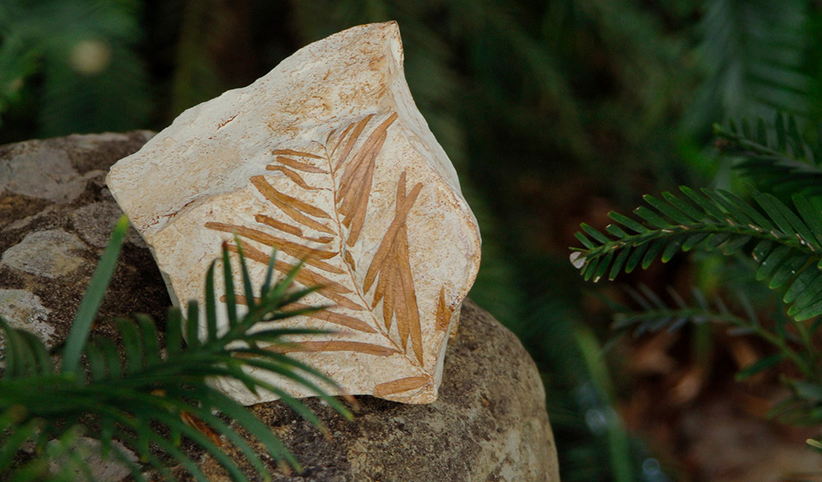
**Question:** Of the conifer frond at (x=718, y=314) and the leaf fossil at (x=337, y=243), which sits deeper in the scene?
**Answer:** conifer frond

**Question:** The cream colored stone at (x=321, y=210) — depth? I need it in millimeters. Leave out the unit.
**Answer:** 363

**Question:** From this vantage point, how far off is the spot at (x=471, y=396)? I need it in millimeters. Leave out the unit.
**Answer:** 395

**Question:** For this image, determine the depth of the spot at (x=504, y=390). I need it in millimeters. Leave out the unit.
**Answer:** 409

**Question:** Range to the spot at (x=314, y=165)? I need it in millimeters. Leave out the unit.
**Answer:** 366

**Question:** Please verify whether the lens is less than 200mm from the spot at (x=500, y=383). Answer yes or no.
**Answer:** no

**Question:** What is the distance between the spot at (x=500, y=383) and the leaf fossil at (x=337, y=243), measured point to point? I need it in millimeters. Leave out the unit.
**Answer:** 101

